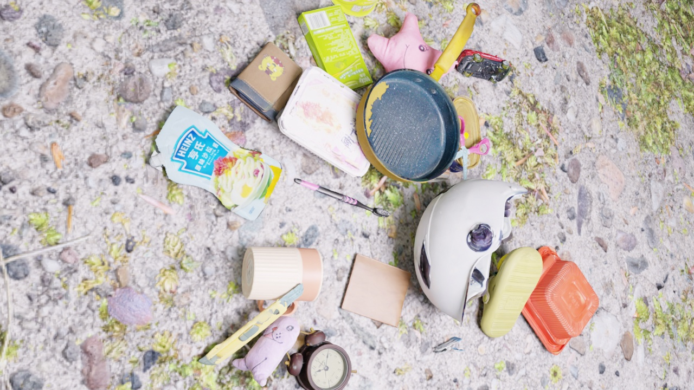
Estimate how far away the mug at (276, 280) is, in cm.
76.5
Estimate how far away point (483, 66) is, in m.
1.020
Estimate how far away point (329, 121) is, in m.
0.821
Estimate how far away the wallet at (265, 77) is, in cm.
83.0
